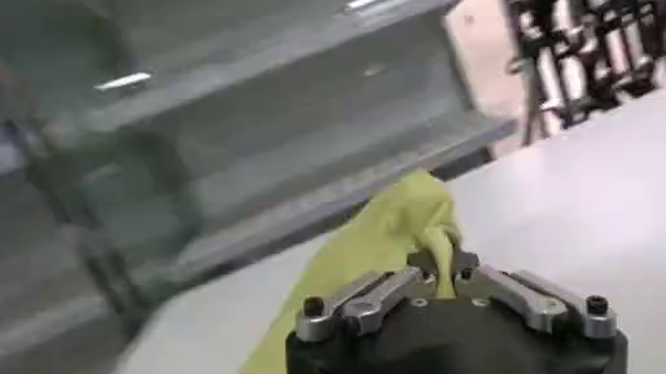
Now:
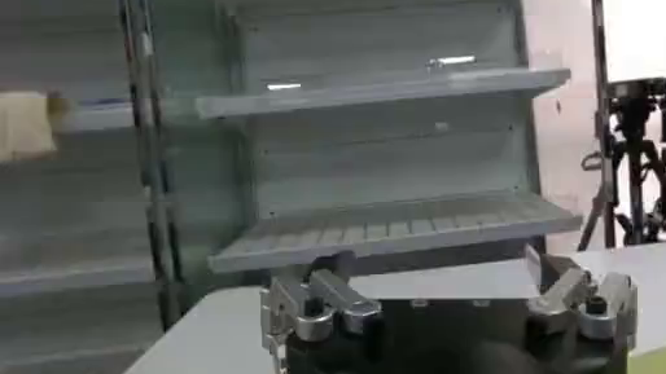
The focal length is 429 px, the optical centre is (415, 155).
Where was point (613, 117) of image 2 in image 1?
[523, 16]
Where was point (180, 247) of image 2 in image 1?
[130, 271]
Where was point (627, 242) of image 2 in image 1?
[564, 130]
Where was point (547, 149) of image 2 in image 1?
[471, 64]
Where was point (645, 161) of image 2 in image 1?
[563, 50]
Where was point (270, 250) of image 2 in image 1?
[227, 242]
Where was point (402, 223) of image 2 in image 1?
[351, 176]
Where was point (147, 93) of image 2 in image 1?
[26, 126]
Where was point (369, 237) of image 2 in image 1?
[322, 199]
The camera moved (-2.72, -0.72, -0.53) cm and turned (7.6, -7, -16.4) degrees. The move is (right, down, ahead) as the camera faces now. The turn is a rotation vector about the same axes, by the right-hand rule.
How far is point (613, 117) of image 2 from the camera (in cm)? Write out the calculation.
Match in image 1: (523, 16)
Lens distortion: small
With the camera's turn undone = (523, 16) rotated by (-7.6, 7, 16.4) degrees = (604, 115)
Shift in x = 604 - 613 = -9 px, too small to triangulate
Depth by eye: about 125.9 cm
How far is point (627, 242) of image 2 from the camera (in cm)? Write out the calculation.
Match in image 1: (564, 130)
Lens distortion: small
With the camera's turn undone = (564, 130) rotated by (-7.6, 7, 16.4) degrees = (619, 240)
Shift in x = 619 - 627 = -8 px, too small to triangulate
Depth by eye: about 122.2 cm
